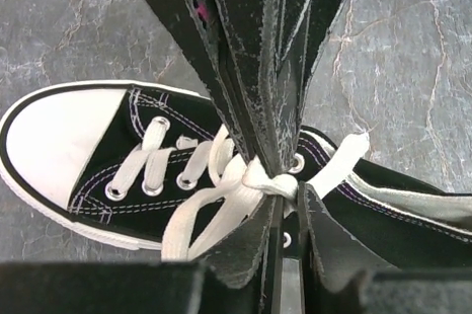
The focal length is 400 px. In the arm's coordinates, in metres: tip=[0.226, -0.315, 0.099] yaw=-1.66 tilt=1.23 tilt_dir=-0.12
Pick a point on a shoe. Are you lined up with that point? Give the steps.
Shoe: at (105, 157)
Spot straight below the gripper: (290, 193)
Error right in the image ~ -0.086 m
Error up in the image ~ 0.025 m
Image right, in the arm's axes = (cos(yaw), sin(yaw)) = (cos(-1.66), sin(-1.66)) = (-0.089, -0.996)
Image up, in the arm's axes = (-sin(yaw), cos(yaw)) = (0.996, -0.089)
Move = error right * image right + error up * image up = -0.086 * (-0.089, -0.996) + 0.025 * (0.996, -0.089) = (0.033, 0.083) m
New position = tip + move = (0.226, -0.315) + (0.033, 0.083) = (0.259, -0.232) m
Length of the move = sqrt(0.033**2 + 0.083**2) = 0.089 m
Lined up (within 0.02 m)? 0.089 >= 0.02, so no
